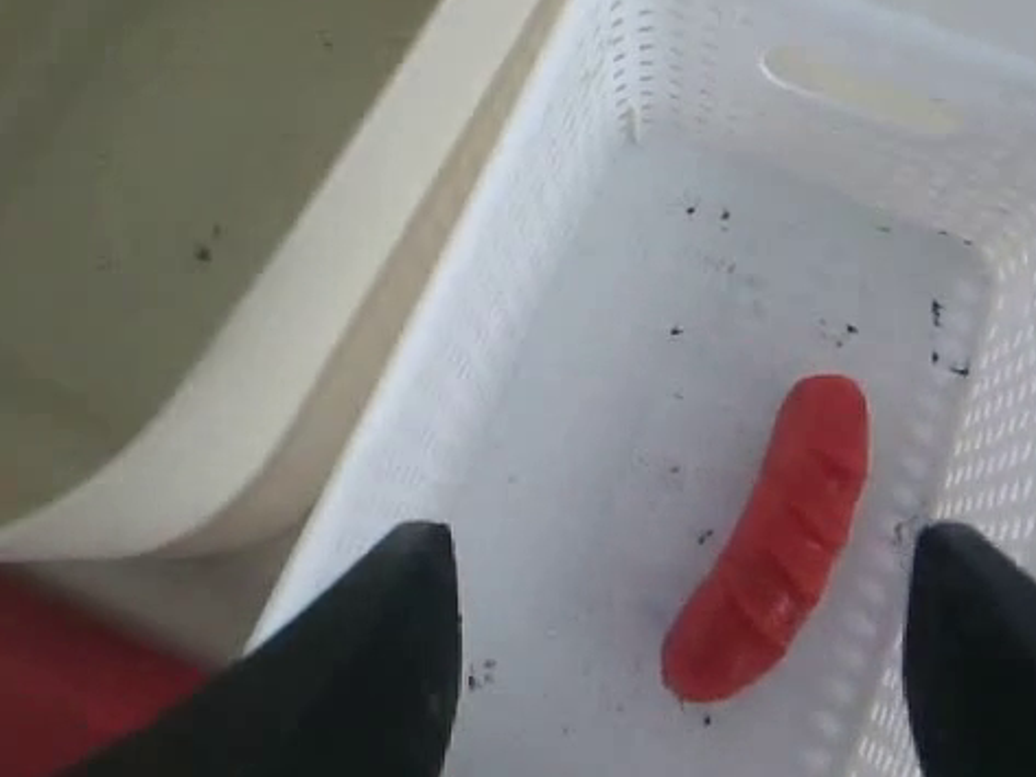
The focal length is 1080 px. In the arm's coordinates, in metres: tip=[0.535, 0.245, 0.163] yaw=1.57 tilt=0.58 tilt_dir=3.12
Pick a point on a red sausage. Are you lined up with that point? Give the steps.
Red sausage: at (750, 607)
Going straight down, the gripper lands at: (659, 570)
Gap right in the image ≈ 0.024 m
Gap up in the image ≈ -0.009 m
Image right, in the arm's axes = (cos(yaw), sin(yaw)) = (cos(1.57), sin(1.57)) = (0.001, 1.000)
Image up, in the arm's axes = (-sin(yaw), cos(yaw)) = (-1.000, 0.001)
Move = gap right · image right + gap up · image up = 0.024 · (0.001, 1.000) + (-0.009) · (-1.000, 0.001) = (0.009, 0.024) m
Target = tip + move = (0.535, 0.245) + (0.009, 0.024) = (0.544, 0.269) m
Distance to move = √(0.009² + 0.024²) = 0.026 m
Lined up (within 0.02 m)? 0.026 ≥ 0.02, so no
